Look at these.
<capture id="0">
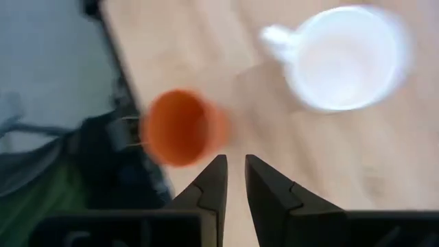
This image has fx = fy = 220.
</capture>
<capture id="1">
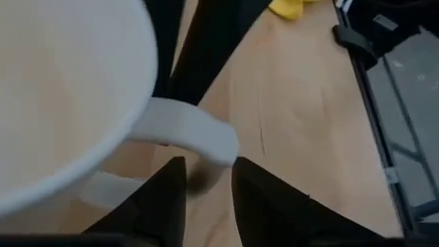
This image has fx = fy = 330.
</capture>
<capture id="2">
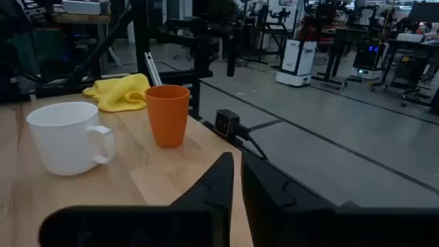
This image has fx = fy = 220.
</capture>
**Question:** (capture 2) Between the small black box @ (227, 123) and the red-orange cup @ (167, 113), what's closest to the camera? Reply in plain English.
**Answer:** That's the red-orange cup.

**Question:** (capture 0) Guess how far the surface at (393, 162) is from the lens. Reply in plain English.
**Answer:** 242 millimetres, roughly.

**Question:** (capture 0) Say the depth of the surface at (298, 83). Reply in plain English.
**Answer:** That's 184 millimetres.

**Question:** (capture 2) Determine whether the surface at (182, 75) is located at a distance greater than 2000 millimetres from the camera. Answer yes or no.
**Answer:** no

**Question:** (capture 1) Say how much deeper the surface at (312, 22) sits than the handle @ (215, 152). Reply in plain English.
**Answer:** The surface at (312, 22) is 271 millimetres farther back.

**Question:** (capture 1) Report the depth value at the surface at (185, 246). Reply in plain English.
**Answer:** About 155 millimetres from the camera.

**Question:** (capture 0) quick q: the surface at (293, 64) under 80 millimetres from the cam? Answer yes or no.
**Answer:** no

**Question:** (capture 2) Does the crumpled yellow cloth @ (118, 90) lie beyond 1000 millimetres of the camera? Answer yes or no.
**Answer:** no

